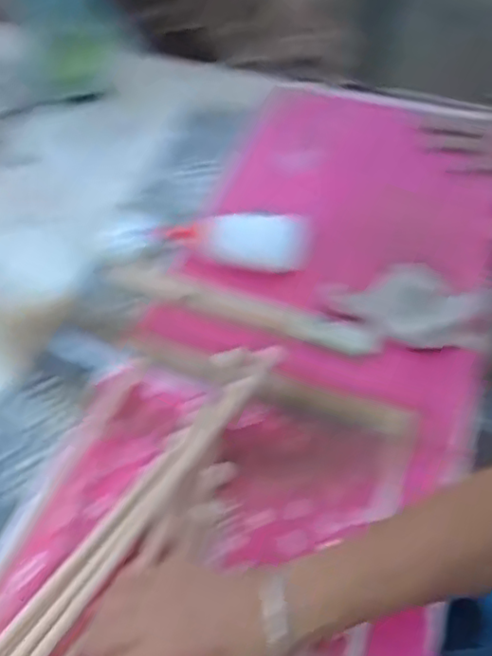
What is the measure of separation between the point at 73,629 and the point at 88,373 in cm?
24.3

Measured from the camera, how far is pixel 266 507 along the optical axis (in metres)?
0.558

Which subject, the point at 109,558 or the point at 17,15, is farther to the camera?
the point at 17,15

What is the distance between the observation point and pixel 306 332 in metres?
0.667

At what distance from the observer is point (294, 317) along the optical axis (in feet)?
2.222

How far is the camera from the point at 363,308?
0.668 m

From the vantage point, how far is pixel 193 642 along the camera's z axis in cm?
42.5

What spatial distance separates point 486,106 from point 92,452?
1.382m

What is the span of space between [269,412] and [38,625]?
25.5 centimetres

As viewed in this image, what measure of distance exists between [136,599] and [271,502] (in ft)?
0.494

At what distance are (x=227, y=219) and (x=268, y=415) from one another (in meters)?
0.235

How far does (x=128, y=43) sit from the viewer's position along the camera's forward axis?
930 millimetres

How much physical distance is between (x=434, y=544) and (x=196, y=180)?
556 millimetres

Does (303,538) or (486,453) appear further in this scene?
(486,453)

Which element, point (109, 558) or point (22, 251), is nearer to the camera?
point (109, 558)

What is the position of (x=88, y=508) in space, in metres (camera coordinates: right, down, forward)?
(-0.138, 0.158, 0.566)

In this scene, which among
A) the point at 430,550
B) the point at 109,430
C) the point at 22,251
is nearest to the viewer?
the point at 430,550

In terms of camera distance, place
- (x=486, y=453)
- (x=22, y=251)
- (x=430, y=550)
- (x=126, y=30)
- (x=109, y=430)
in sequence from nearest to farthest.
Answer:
(x=430, y=550), (x=109, y=430), (x=22, y=251), (x=126, y=30), (x=486, y=453)

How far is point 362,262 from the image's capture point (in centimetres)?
154.9

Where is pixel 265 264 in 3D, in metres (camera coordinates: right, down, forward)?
(0.022, -0.072, 0.719)

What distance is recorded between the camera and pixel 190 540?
0.536m

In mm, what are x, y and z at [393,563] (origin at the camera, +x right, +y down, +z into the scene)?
(102, 162, 445)

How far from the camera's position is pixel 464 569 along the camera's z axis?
43.7 cm
